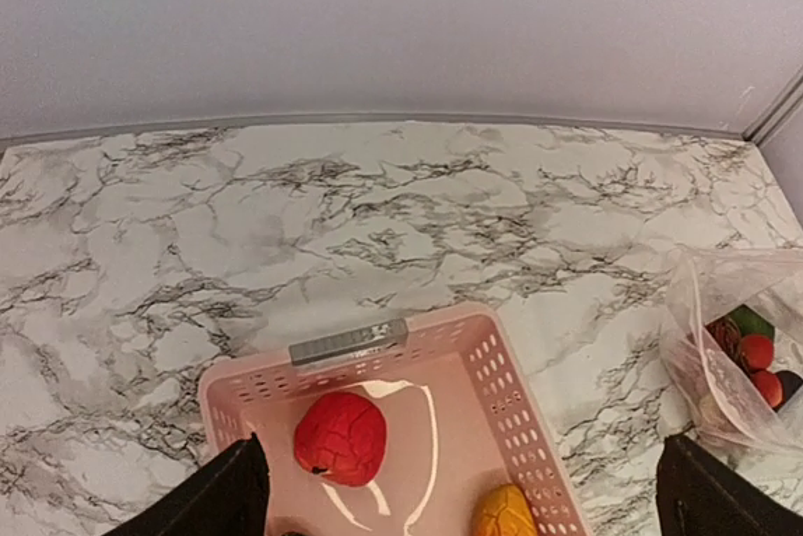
Q: With image x growing to the right, if the target is the orange-red fruit seen at (757,349) and the gripper is at the orange-yellow ridged toy fruit seen at (501,519), is the error (target x minus gripper x) positive or negative?
Options: negative | positive
A: positive
Q: Pushed sideways the short way to the frame's border, which border does the orange-red fruit seen at (757,349) hit, left or right?
Options: left | right
A: right
Q: If the photo is revealed on screen with a downward wipe, which of the orange-red fruit seen at (757,349) or the orange-yellow ridged toy fruit seen at (501,519) shows up first?
Options: the orange-red fruit | the orange-yellow ridged toy fruit
A: the orange-red fruit
